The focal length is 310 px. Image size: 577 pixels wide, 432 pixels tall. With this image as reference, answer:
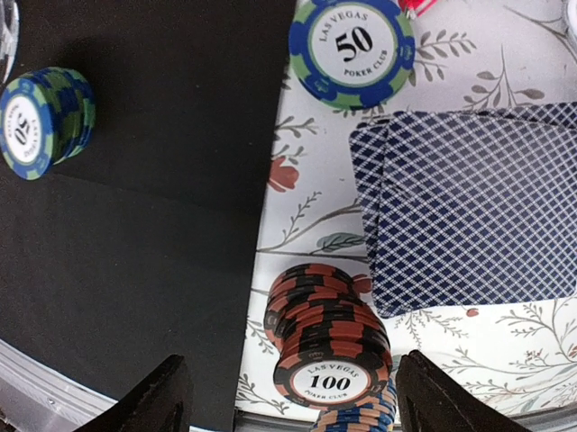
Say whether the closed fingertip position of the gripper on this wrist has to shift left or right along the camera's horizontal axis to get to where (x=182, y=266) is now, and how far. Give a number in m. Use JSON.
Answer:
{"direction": "left", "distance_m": 0.048}

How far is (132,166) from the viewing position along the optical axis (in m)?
0.111

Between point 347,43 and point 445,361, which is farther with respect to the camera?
point 445,361

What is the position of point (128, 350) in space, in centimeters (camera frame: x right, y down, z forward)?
(-9.9, 8.4, 15.8)

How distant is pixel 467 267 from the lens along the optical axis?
0.277 ft

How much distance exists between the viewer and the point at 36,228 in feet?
0.427

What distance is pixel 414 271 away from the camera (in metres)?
0.088

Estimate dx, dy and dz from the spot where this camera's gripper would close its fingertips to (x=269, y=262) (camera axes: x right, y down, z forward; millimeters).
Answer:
(-10, -33, 30)

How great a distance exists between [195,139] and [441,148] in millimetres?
81

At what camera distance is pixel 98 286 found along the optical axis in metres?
0.139

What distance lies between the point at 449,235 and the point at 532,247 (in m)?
0.033

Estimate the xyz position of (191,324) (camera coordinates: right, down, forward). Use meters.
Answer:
(-0.049, 0.055, 0.141)

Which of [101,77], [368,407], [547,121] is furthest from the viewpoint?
[368,407]

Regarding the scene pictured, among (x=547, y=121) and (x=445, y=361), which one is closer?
(x=547, y=121)

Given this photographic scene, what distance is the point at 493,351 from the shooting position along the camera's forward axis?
0.135 m

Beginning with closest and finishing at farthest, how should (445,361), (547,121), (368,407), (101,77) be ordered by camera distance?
1. (547,121)
2. (101,77)
3. (368,407)
4. (445,361)

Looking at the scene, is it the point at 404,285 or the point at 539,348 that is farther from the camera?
the point at 539,348

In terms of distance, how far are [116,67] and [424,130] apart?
0.359 feet

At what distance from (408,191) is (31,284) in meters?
0.223

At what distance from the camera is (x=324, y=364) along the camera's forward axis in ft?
0.292

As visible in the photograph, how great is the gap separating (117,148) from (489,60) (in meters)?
0.144

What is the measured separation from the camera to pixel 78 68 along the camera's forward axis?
9.6cm

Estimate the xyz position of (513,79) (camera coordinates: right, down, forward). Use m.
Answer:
(0.081, -0.049, 0.083)

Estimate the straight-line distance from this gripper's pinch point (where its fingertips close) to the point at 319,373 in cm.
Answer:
0.9

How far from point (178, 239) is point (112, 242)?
0.037 m

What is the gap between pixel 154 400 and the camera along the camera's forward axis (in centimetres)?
6.8

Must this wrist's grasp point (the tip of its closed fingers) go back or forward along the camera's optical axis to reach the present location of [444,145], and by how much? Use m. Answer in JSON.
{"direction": "back", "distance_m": 0.019}
